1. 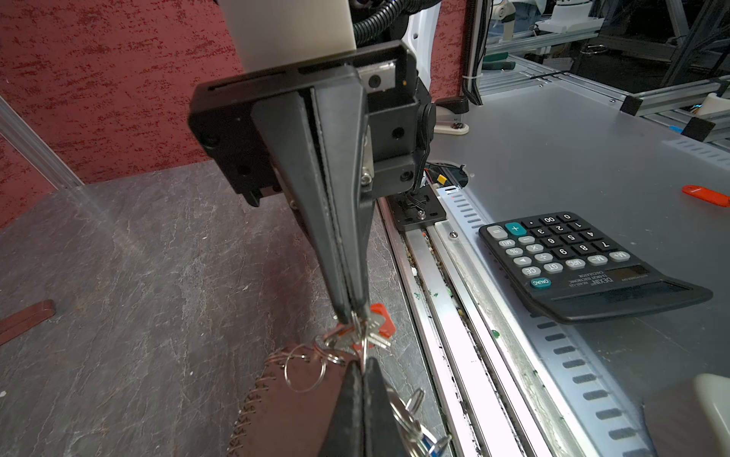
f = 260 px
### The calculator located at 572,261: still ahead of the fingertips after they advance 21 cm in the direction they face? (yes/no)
no

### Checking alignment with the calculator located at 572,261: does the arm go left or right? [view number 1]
right

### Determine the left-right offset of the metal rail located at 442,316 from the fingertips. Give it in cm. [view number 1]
right: 8.4 cm

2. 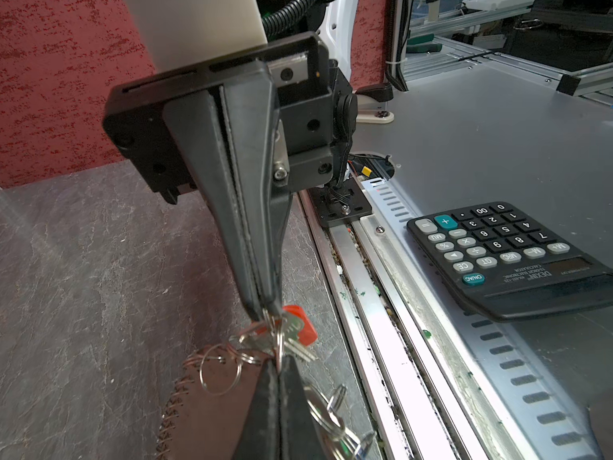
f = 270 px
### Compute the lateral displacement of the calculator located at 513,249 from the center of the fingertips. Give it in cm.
right: 22.3 cm

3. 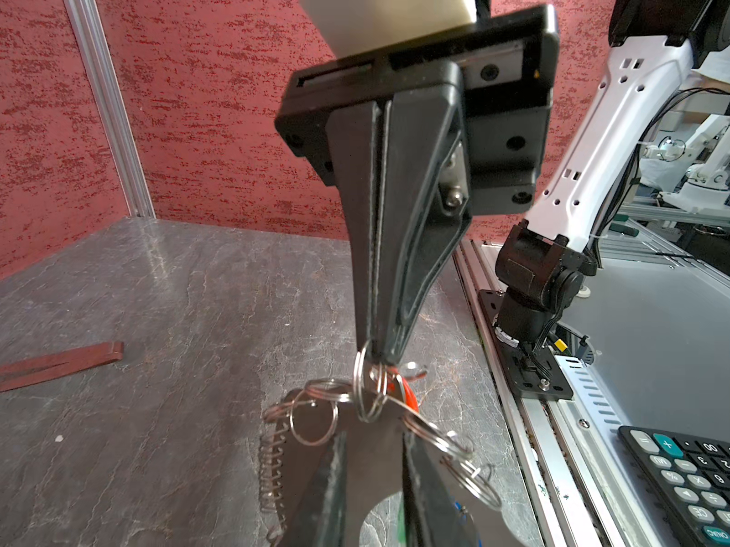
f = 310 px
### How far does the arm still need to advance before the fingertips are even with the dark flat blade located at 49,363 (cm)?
20.0 cm

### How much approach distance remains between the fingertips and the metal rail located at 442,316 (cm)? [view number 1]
13.2 cm

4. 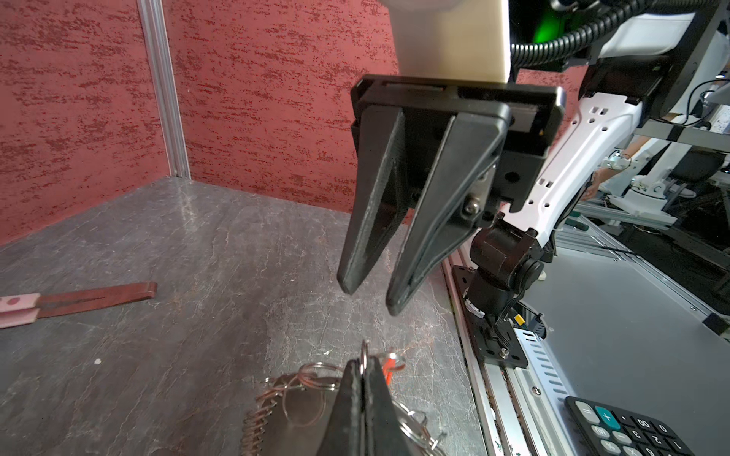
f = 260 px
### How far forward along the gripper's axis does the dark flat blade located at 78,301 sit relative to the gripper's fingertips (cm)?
19.8 cm

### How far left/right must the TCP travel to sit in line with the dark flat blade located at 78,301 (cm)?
left: 36.1 cm

